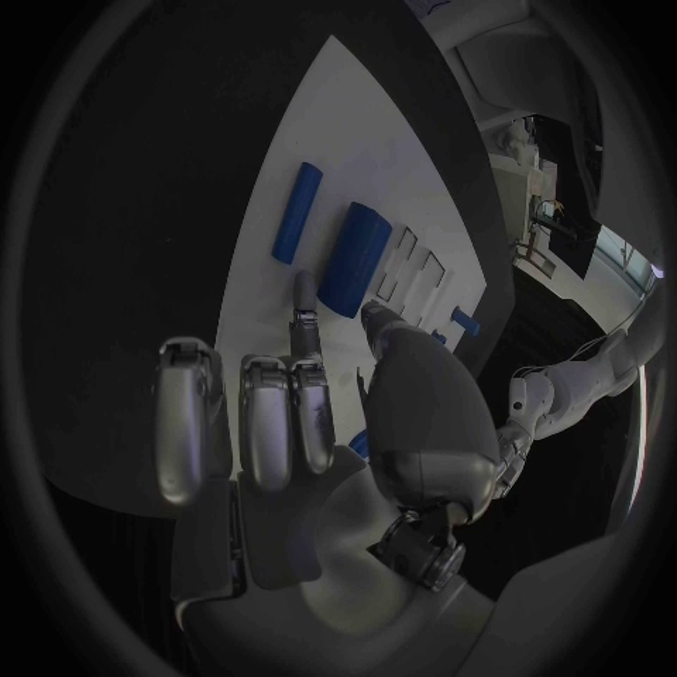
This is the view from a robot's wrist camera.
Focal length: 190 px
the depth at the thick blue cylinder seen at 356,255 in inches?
4.5

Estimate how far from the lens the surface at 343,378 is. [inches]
7.9

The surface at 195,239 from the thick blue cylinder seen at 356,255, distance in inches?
4.0

